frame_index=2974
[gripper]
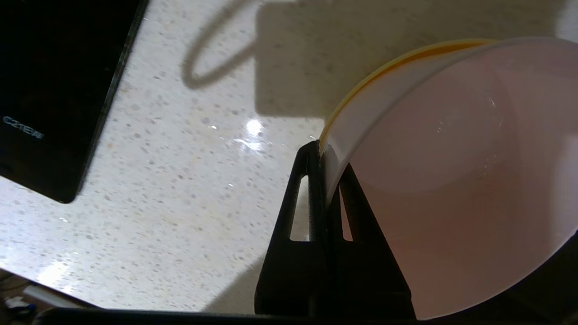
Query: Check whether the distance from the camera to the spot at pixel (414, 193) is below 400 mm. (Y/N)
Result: Y
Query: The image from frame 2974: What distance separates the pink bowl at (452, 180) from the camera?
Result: 168 mm
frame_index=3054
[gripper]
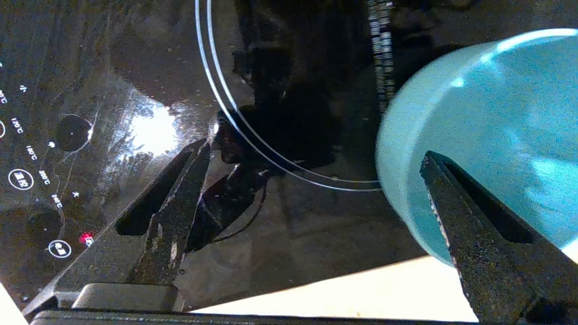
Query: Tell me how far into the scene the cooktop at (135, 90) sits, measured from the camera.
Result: 155 mm
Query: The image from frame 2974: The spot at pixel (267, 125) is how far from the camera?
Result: 176 mm
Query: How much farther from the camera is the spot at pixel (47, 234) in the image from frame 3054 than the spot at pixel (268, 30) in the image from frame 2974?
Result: 25 mm
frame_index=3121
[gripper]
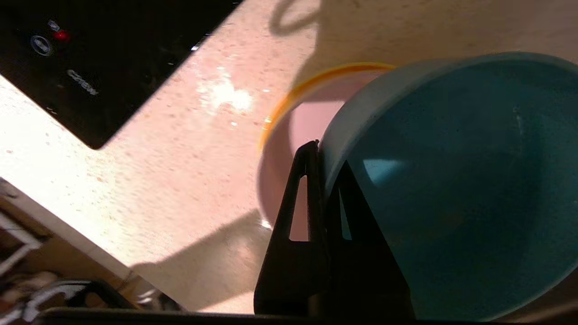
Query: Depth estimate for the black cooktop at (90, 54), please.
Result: 201 mm
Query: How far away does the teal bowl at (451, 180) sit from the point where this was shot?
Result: 158 mm
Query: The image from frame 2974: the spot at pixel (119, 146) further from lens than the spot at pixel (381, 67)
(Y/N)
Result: Y
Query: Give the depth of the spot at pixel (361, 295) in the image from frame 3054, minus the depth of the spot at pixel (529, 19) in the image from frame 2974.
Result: 75 mm
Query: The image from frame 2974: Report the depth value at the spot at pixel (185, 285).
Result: 239 mm
